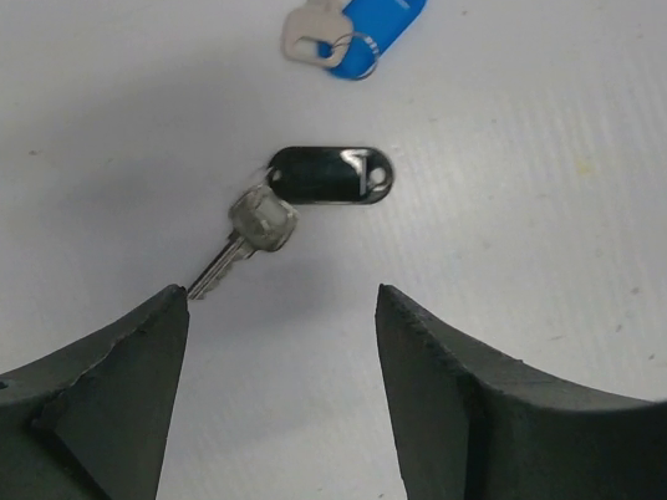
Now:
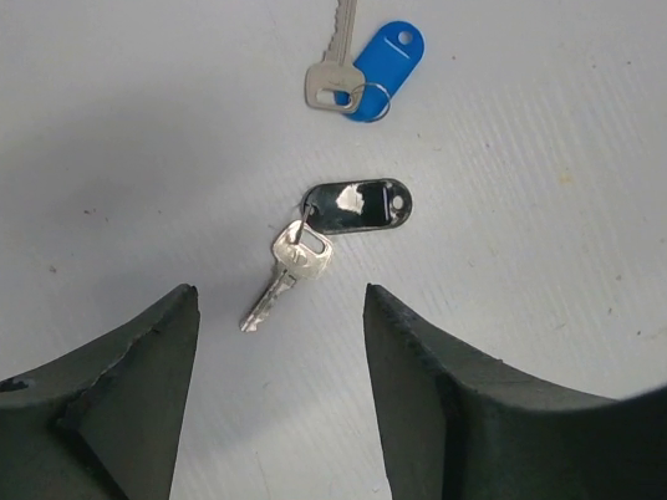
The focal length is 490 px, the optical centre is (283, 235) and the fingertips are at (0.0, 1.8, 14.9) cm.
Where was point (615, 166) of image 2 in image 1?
[650, 160]
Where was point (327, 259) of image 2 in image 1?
[290, 231]
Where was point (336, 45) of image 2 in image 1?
out of view
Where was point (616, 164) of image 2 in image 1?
[651, 158]
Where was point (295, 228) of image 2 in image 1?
[258, 194]
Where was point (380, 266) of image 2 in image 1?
[350, 246]
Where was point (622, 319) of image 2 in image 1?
[633, 338]
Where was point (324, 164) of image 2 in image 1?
[296, 124]
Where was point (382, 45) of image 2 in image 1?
out of view
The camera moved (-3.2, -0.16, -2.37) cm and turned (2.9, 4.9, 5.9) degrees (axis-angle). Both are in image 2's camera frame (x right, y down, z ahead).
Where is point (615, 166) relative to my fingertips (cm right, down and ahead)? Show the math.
Match in image 1: (650, 160)
Lens distortion: small
With the camera's turn undone = (650, 160) rotated by (-2.9, -4.9, -5.9) degrees = (578, 156)
Disparity in x = 578 - 615 = -37 px
Pixels from centre = 578 - 283 = 295 px
Depth = (focal length · move right - pixels from centre · move ahead) / disparity = (490 · (-3.2) - 295 · (-2.37)) / (-37) = (-1568 - (-699.15)) / (-37) = -868.85 / (-37) = 23.5 cm
Right of the camera ≈ 16.2 cm
Down from the camera ≈ -3.4 cm
From the fingertips = (right, down, depth) - fingertips = (16.2, -3.4, 23.5) - (0.0, 1.8, 14.9) = (16.2, -5.2, 8.6) cm
Would closing now pinch that exact spot? no
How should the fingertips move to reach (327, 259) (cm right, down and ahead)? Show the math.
Match in image 1: (290, 231)
Lens distortion: small
With the camera's turn undone = (290, 231) rotated by (-2.9, -4.9, -5.9) degrees = (249, 257)
Disparity in x = 249 - 327 = -78 px
Pixels from centre = 249 - 283 = -34 px
Depth = (focal length · move right - pixels from centre · move ahead) / disparity = (490 · (-3.2) - (-34) · (-2.37)) / (-78) = (-1568 - 80.58) / (-78) = -1648.58 / (-78) = 21.1 cm
Right of the camera = (x - centre x) · depth / focal length = (327 - 283) · 21.1 / 490 = 1.9 cm
Down from the camera = (y - centre y) · depth / focal length = (259 - 235) · 21.1 / 490 = 1.0 cm
From the fingertips = (right, down, depth) - fingertips = (1.9, 1.0, 21.1) - (0.0, 1.8, 14.9) = (1.9, -0.8, 6.2) cm
Would closing now pinch that exact spot? no
